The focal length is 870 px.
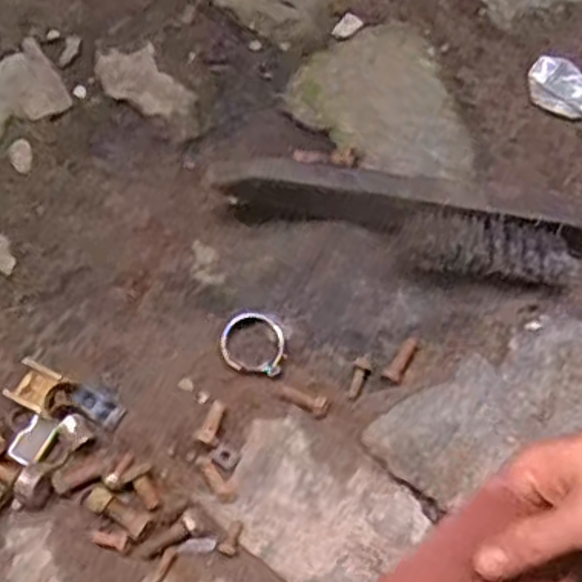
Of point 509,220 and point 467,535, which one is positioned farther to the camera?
point 509,220

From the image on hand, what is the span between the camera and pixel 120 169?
0.60 meters

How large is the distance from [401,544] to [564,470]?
147 mm

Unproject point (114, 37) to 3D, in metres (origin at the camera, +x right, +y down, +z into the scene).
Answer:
(-0.125, -0.179, 0.634)

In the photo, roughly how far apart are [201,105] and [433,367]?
0.24 meters

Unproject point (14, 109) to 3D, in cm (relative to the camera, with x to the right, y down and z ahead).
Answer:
(-18.8, -12.3, 60.7)

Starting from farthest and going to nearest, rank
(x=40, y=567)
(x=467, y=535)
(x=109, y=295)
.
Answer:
(x=109, y=295)
(x=40, y=567)
(x=467, y=535)

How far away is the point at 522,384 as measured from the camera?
21.19 inches

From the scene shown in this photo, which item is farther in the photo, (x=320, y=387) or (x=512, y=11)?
(x=512, y=11)

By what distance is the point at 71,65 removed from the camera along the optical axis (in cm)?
62.4

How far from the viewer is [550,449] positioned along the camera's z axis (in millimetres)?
399

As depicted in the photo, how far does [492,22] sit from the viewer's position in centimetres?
62.4

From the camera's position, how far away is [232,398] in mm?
543

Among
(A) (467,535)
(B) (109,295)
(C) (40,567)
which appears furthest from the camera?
(B) (109,295)

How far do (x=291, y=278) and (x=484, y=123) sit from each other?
0.569 ft

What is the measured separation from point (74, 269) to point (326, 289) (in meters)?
0.17

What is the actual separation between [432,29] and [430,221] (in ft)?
0.54

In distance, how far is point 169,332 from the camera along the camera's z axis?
55.9 cm

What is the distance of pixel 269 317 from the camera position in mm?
553

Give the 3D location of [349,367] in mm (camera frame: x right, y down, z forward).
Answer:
(37, 48, 546)

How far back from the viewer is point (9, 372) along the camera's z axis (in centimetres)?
55.6

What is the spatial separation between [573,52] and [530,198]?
0.13 metres
